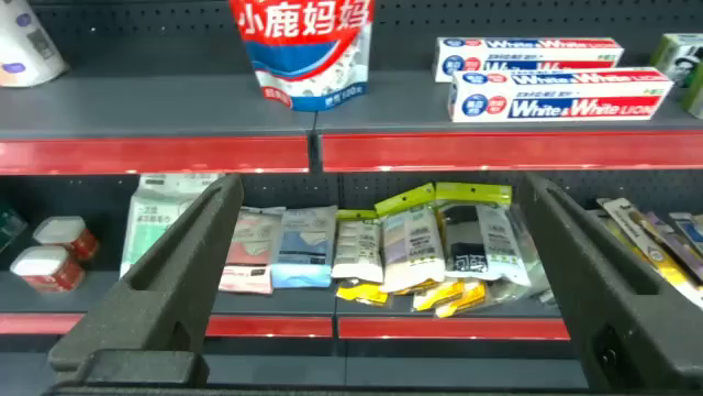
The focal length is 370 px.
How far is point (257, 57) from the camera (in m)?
0.41
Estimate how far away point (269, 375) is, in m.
0.98
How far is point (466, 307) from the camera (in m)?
0.67
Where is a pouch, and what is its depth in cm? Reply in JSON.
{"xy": [302, 50], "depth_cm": 38.0}
